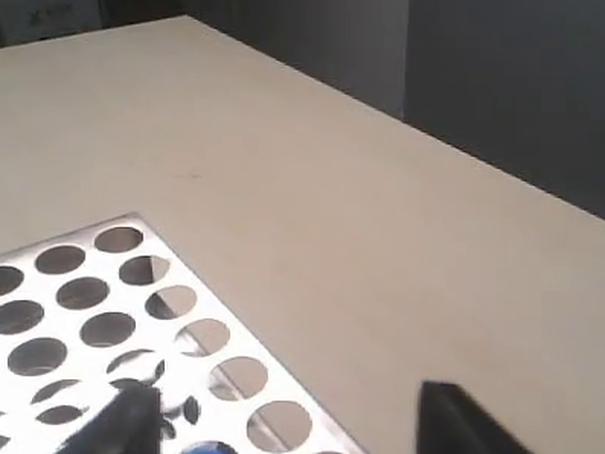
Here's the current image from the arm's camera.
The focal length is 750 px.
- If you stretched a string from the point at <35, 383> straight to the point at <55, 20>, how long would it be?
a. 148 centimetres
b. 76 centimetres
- a
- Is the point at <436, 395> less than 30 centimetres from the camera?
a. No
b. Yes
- b
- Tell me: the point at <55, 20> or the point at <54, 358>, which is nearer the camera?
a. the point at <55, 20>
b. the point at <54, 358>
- b
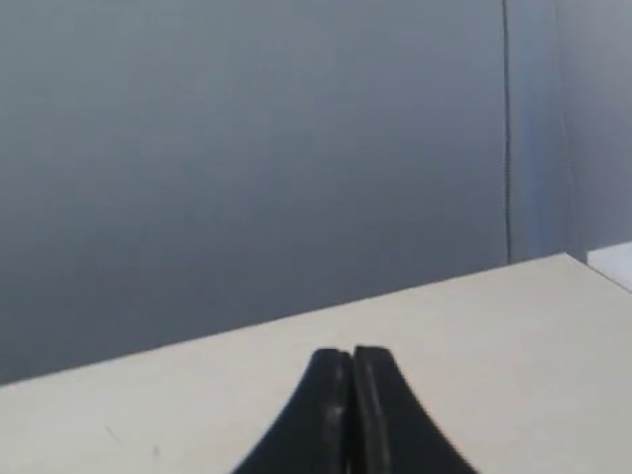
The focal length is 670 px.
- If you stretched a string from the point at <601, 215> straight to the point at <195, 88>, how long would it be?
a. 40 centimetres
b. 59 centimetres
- b
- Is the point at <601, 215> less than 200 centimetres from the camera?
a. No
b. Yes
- b
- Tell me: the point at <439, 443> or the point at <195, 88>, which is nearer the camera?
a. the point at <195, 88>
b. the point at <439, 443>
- b
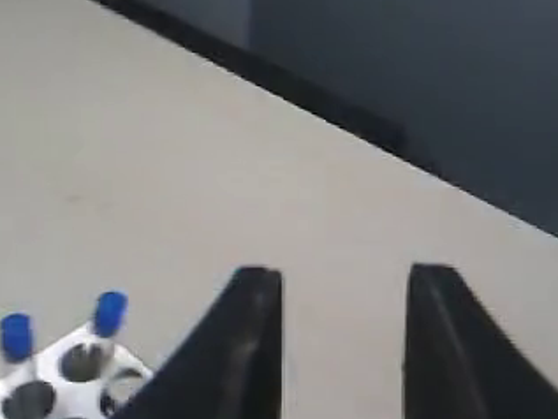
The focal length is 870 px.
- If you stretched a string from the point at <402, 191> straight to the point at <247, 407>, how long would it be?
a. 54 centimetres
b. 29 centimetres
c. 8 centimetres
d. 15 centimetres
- a
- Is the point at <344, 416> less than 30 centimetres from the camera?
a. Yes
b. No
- b
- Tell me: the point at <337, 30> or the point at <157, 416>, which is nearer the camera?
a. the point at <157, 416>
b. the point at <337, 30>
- a
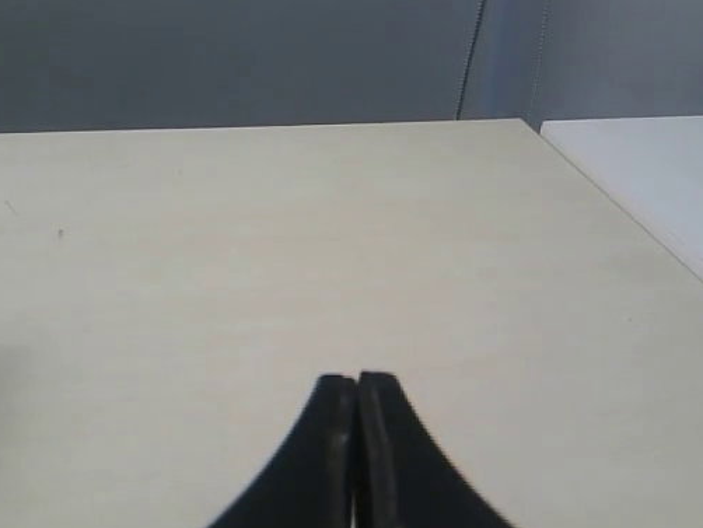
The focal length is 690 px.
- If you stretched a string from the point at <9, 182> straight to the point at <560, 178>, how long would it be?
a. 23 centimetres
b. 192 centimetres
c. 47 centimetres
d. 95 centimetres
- c
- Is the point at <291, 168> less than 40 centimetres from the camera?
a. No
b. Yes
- a
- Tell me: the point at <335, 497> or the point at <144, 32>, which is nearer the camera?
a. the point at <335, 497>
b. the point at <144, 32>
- a
